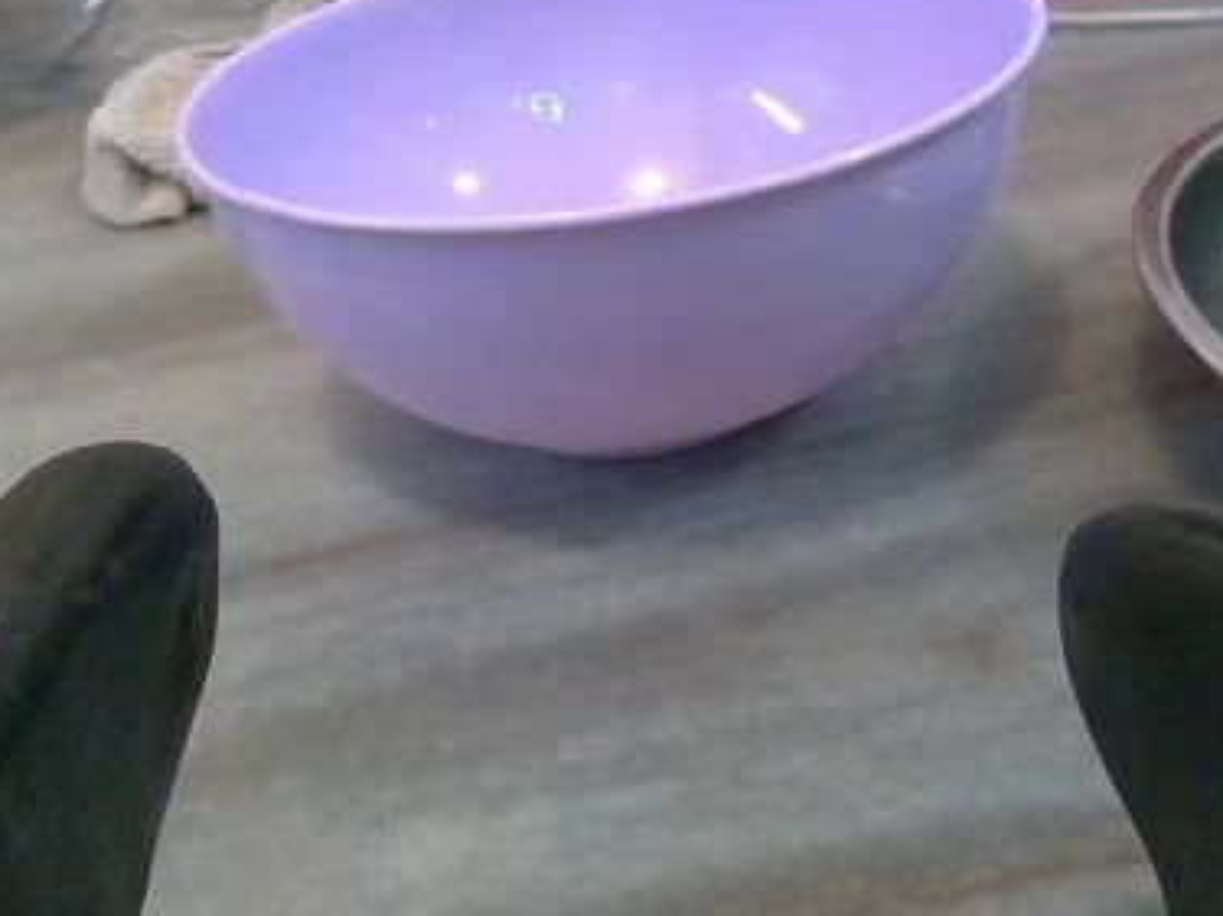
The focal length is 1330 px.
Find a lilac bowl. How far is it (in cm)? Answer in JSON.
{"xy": [618, 177], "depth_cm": 27.3}
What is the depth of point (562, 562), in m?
0.21
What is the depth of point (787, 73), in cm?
25.8
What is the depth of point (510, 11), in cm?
27.6
